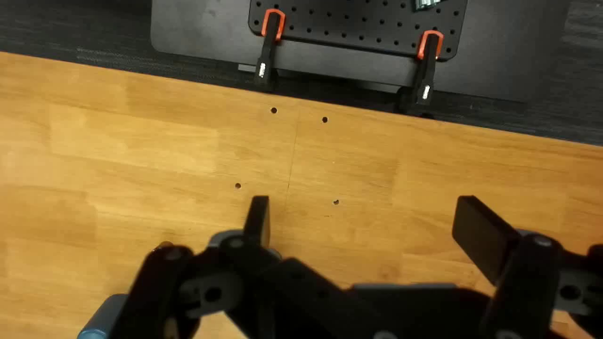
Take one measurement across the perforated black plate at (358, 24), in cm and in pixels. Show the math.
Physical size ≈ 29.7 cm
Edges: (251, 30), (460, 30)
Size in the image = 460 - 251 = 209 px
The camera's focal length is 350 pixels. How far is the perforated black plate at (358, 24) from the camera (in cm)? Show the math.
Distance = focal length · physical size / size in the image = 350 · 29.7 / 209 = 49.7 cm
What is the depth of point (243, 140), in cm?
54.5
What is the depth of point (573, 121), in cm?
132.5
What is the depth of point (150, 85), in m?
0.54
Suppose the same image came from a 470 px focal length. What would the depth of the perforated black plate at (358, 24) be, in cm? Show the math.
Distance = focal length · physical size / size in the image = 470 · 29.7 / 209 = 66.8 cm
